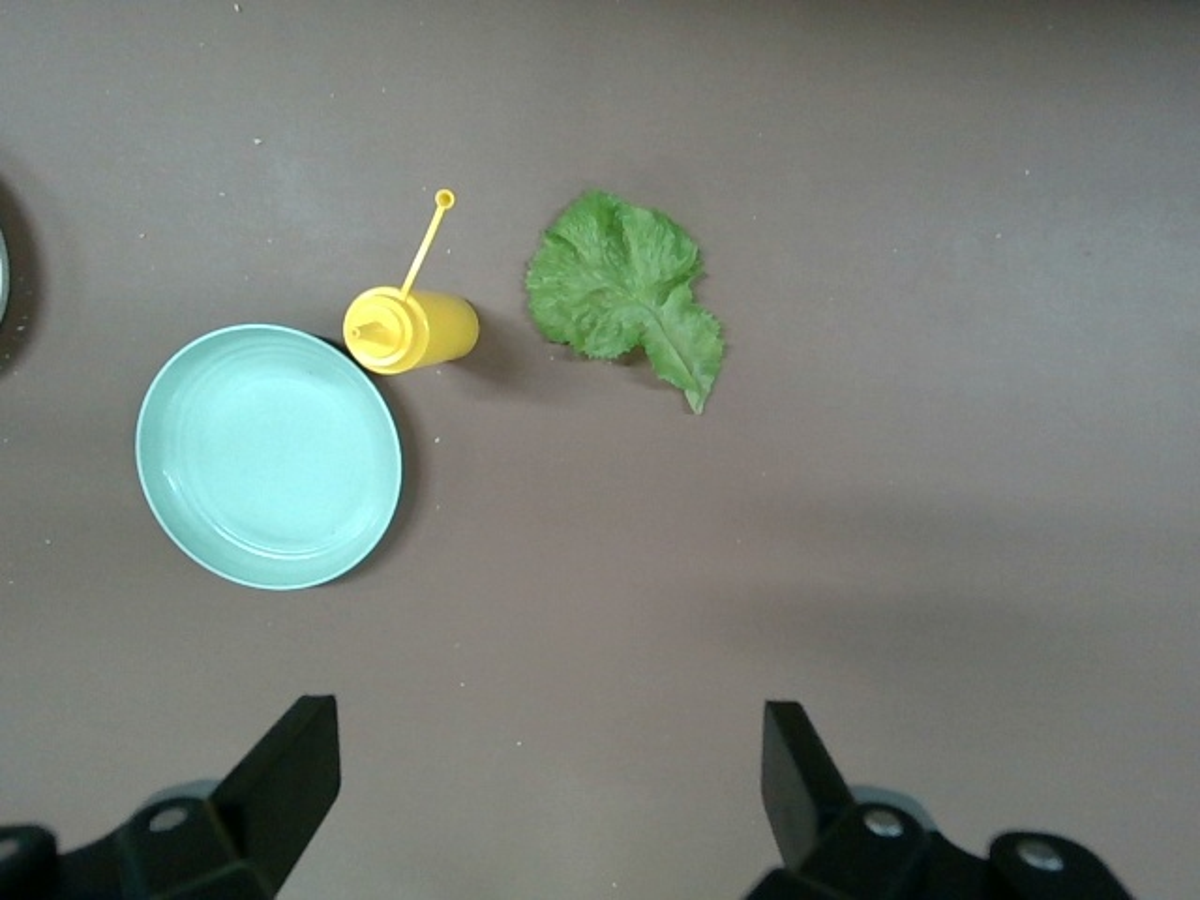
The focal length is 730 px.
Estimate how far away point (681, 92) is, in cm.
50.1
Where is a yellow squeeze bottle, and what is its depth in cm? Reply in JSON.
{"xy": [398, 329], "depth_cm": 38.5}
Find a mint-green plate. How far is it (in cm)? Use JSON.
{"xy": [269, 445], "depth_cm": 54.7}
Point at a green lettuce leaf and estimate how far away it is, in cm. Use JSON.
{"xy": [614, 267], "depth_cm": 51.3}
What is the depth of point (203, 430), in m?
0.544
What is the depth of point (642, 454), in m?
0.546
